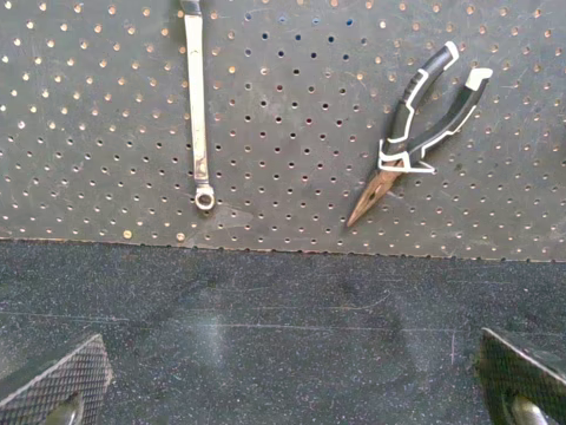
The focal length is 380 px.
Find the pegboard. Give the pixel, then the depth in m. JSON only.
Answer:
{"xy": [57, 118], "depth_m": 0.328}

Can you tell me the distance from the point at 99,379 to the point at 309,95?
0.888 ft

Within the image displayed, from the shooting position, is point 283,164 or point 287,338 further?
point 283,164

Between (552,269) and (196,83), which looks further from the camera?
(552,269)

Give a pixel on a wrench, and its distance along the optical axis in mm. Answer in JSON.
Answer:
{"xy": [198, 108], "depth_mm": 311}

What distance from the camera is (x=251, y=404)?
0.798 ft

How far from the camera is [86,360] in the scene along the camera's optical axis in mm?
91

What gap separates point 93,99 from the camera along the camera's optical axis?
32.1cm

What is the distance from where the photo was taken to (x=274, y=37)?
29.8 cm

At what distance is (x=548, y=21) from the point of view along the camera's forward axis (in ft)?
0.960

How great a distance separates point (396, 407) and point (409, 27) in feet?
0.901

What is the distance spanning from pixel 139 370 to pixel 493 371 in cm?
24.0

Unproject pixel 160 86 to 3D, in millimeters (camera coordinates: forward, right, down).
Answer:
(316, -101, -104)

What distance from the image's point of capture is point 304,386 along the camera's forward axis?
255 millimetres

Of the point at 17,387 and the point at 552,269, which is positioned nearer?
the point at 17,387

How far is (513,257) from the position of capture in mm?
386

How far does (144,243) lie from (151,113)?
0.432ft

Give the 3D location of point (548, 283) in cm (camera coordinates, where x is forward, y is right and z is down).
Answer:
(35.7, 25.0, 6.7)

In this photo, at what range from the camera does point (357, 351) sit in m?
0.282
